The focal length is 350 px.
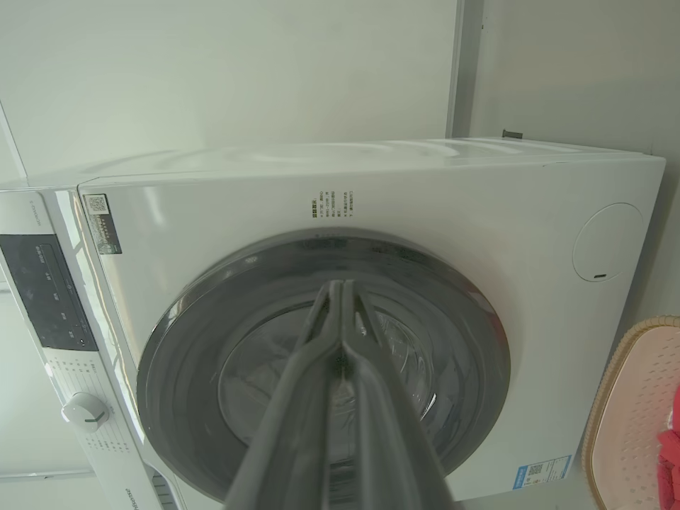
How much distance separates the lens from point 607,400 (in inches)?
15.14

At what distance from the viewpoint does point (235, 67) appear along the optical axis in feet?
2.972

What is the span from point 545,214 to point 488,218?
0.255 ft

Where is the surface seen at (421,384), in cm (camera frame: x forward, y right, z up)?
(49.2, 11.9, -19.0)

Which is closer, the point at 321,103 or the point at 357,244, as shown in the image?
the point at 357,244

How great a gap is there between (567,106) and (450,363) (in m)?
0.554

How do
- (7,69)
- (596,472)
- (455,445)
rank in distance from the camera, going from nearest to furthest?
(596,472), (455,445), (7,69)

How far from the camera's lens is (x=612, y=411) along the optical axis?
391mm

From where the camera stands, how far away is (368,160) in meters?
0.478

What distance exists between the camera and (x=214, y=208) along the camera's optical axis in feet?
1.336

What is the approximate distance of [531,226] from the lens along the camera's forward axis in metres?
0.439

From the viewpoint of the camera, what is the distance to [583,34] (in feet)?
2.026

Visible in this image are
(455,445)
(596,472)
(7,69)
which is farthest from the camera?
(7,69)

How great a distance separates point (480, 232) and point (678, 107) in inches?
12.70

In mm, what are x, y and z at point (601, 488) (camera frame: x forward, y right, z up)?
(399, 337, -301)

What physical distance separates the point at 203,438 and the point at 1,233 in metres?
0.352

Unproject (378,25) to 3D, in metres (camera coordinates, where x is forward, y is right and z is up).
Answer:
(0.901, 0.097, 0.571)

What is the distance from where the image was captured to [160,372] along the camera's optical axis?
435mm

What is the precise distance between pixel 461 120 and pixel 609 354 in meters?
0.761

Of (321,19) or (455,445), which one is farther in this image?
(321,19)

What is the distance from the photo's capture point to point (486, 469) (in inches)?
22.30

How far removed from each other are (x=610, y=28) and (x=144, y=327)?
2.742ft

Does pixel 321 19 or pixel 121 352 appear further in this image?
pixel 321 19
